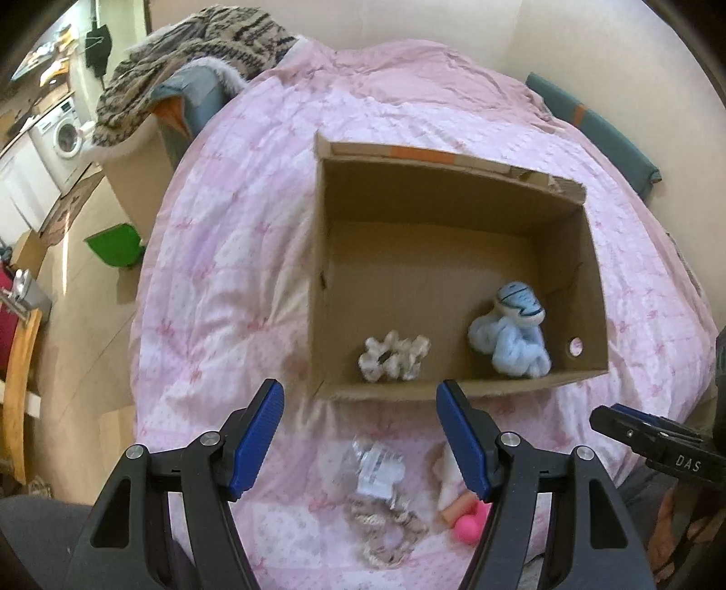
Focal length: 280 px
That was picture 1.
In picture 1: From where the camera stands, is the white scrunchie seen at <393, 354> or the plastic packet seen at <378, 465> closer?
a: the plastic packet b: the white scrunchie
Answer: a
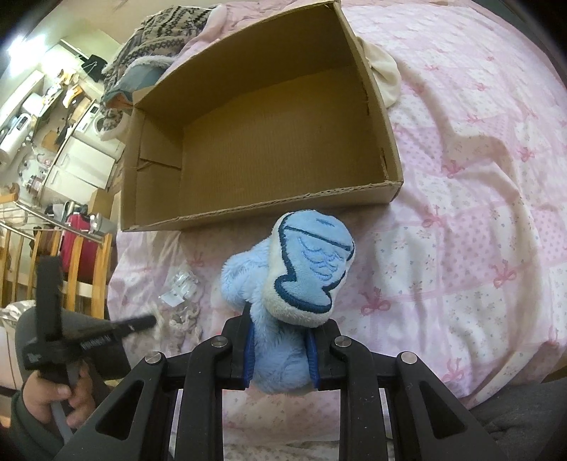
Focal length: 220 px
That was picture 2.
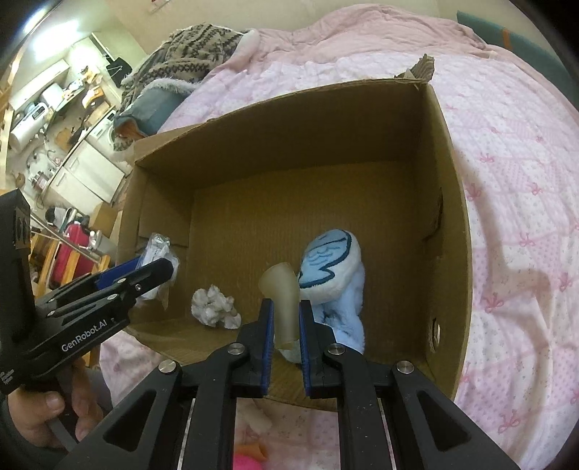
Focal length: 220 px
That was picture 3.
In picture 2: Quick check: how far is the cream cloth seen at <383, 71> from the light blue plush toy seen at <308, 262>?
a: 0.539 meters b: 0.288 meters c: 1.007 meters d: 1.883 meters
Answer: b
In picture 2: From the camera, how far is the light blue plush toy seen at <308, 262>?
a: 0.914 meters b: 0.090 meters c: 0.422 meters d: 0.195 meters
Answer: b
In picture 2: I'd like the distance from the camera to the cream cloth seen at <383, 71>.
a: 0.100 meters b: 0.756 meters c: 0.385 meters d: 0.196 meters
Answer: d
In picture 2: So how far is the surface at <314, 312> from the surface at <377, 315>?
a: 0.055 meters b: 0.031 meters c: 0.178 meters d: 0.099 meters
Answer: d
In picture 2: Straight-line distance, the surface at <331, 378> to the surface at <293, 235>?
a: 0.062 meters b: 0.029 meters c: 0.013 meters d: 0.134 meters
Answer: a
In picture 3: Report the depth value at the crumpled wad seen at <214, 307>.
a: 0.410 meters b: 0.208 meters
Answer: b
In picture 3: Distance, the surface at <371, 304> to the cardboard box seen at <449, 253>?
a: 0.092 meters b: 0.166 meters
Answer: a
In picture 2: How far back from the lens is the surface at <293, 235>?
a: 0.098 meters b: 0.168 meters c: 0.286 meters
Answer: a
